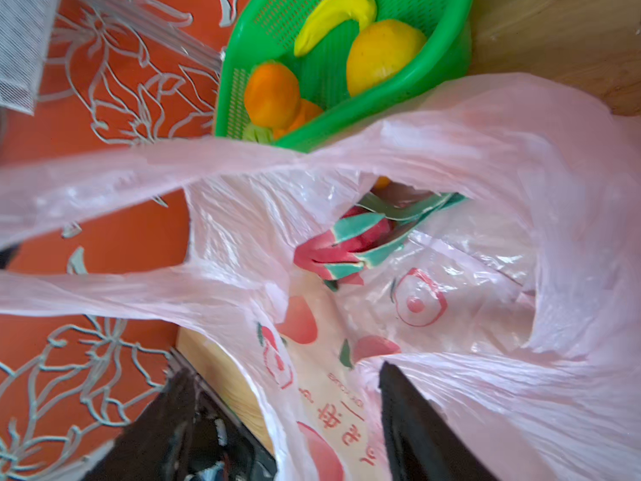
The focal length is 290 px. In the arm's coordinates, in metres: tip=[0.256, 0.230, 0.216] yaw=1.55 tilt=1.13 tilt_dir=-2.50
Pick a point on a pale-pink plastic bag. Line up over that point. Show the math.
Pale-pink plastic bag: at (590, 404)
Where the gripper would land: (458, 352)
Error right in the picture ≈ 0.052 m
Error up in the picture ≈ -0.015 m
Picture right, in the arm's axes = (cos(yaw), sin(yaw)) = (cos(1.55), sin(1.55)) = (0.021, 1.000)
Picture up, in the arm's axes = (-sin(yaw), cos(yaw)) = (-1.000, 0.021)
Move = error right × picture right + error up × picture up = 0.052 × (0.021, 1.000) + (-0.015) × (-1.000, 0.021) = (0.016, 0.052) m
Target = tip + move = (0.256, 0.230) + (0.016, 0.052) = (0.272, 0.282) m
Distance to move = √(0.016² + 0.052²) = 0.054 m
Lined up before moving (within 0.02 m)? 0.054 ≥ 0.02, so no
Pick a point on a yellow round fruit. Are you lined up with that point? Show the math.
Yellow round fruit: at (387, 44)
Where the gripper would land: (458, 352)
Error right in the picture ≈ -0.014 m
Error up in the picture ≈ 0.230 m
Picture right, in the arm's axes = (cos(yaw), sin(yaw)) = (cos(1.55), sin(1.55)) = (0.021, 1.000)
Picture up, in the arm's axes = (-sin(yaw), cos(yaw)) = (-1.000, 0.021)
Move = error right × picture right + error up × picture up = -0.014 × (0.021, 1.000) + 0.230 × (-1.000, 0.021) = (-0.230, -0.009) m
Target = tip + move = (0.256, 0.230) + (-0.230, -0.009) = (0.026, 0.221) m
Distance to move = √((-0.230)² + (-0.009)²) = 0.230 m
Lined up (within 0.02 m)? 0.230 ≥ 0.02, so no
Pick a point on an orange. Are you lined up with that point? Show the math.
Orange: at (273, 90)
Where the gripper would land: (458, 352)
Error right in the picture ≈ -0.142 m
Error up in the picture ≈ 0.256 m
Picture right, in the arm's axes = (cos(yaw), sin(yaw)) = (cos(1.55), sin(1.55)) = (0.021, 1.000)
Picture up, in the arm's axes = (-sin(yaw), cos(yaw)) = (-1.000, 0.021)
Move = error right × picture right + error up × picture up = -0.142 × (0.021, 1.000) + 0.256 × (-1.000, 0.021) = (-0.259, -0.137) m
Target = tip + move = (0.256, 0.230) + (-0.259, -0.137) = (-0.003, 0.093) m
Distance to move = √((-0.259)² + (-0.137)²) = 0.293 m
Lined up (within 0.02 m)? 0.293 ≥ 0.02, so no
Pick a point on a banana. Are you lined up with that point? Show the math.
Banana: at (347, 4)
Where the gripper would land: (458, 352)
Error right in the picture ≈ -0.076 m
Error up in the picture ≈ 0.371 m
Picture right, in the arm's axes = (cos(yaw), sin(yaw)) = (cos(1.55), sin(1.55)) = (0.021, 1.000)
Picture up, in the arm's axes = (-sin(yaw), cos(yaw)) = (-1.000, 0.021)
Move = error right × picture right + error up × picture up = -0.076 × (0.021, 1.000) + 0.371 × (-1.000, 0.021) = (-0.373, -0.068) m
Target = tip + move = (0.256, 0.230) + (-0.373, -0.068) = (-0.117, 0.162) m
Distance to move = √((-0.373)² + (-0.068)²) = 0.379 m
Lined up (within 0.02 m)? 0.379 ≥ 0.02, so no
